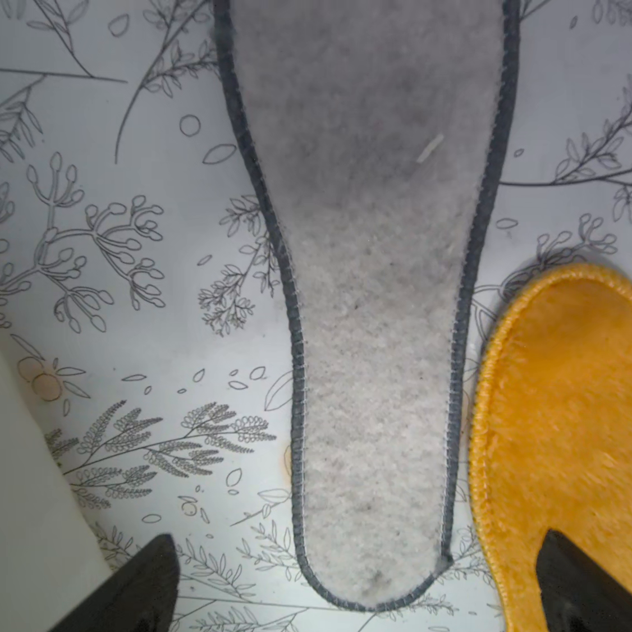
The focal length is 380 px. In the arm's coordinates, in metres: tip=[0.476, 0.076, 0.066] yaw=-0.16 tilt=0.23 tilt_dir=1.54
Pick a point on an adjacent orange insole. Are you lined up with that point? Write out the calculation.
Adjacent orange insole: at (579, 422)
Where the gripper would land: (358, 454)
Gap right in the image ≈ 0.074 m
Gap up in the image ≈ 0.016 m
Image right, in the arm's axes = (cos(yaw), sin(yaw)) = (cos(-0.16), sin(-0.16)) = (0.987, -0.159)
Image up, in the arm's axes = (-sin(yaw), cos(yaw)) = (0.159, 0.987)
Move = gap right × image right + gap up × image up = 0.074 × (0.987, -0.159) + 0.016 × (0.159, 0.987) = (0.076, 0.004) m
Target = tip + move = (0.476, 0.076) + (0.076, 0.004) = (0.552, 0.080) m
Length of the move = √(0.076² + 0.004²) = 0.076 m
Lined up (within 0.02 m)? 0.076 ≥ 0.02, so no
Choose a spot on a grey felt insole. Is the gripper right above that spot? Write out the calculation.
Grey felt insole: at (366, 78)
Where the gripper would land: (358, 454)
Gap right in the image ≈ 0.001 m
Gap up in the image ≈ 0.115 m
Image right, in the arm's axes = (cos(yaw), sin(yaw)) = (cos(-0.16), sin(-0.16)) = (0.987, -0.159)
Image up, in the arm's axes = (-sin(yaw), cos(yaw)) = (0.159, 0.987)
Move = gap right × image right + gap up × image up = 0.001 × (0.987, -0.159) + 0.115 × (0.159, 0.987) = (0.019, 0.113) m
Target = tip + move = (0.476, 0.076) + (0.019, 0.113) = (0.495, 0.189) m
Length of the move = √(0.019² + 0.113²) = 0.115 m
Lined up (within 0.02 m)? 0.115 ≥ 0.02, so no
